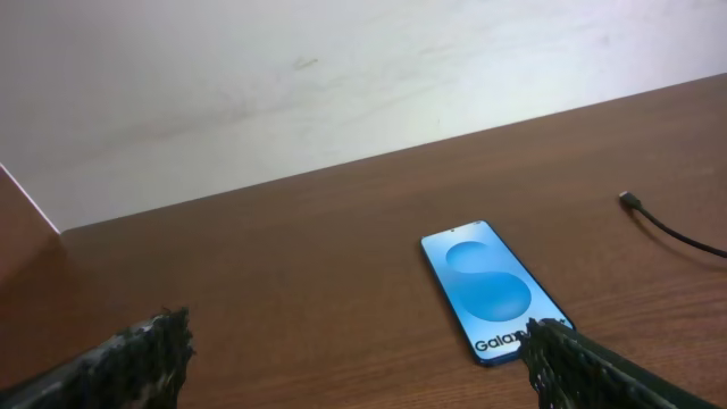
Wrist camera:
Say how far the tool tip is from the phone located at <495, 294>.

Approx. 0.246 metres

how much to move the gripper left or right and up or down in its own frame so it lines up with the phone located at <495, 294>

0.111 metres right; 0.132 metres down

